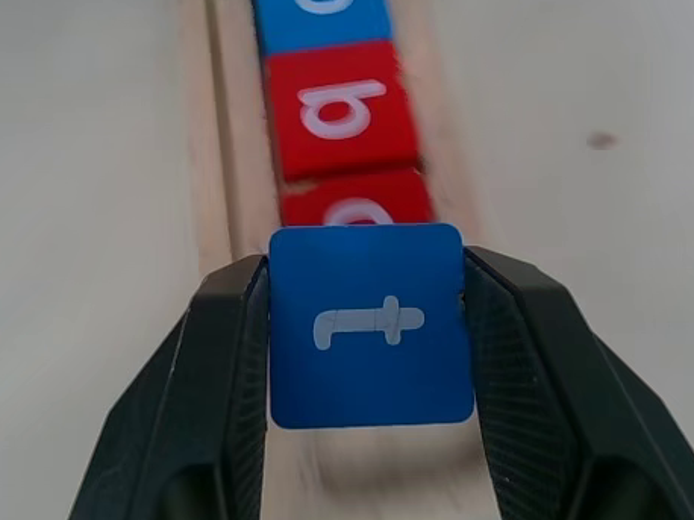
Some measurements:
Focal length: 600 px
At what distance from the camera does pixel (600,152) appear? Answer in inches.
about 5.9 in

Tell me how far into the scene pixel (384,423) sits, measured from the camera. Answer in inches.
about 3.6 in

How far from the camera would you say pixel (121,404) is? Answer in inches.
about 2.6 in

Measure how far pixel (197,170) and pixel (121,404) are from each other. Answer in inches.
about 3.2 in

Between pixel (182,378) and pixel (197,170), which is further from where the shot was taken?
pixel (197,170)

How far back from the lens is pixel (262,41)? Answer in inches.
about 5.2 in

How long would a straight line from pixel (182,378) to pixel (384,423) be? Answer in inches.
about 1.5 in

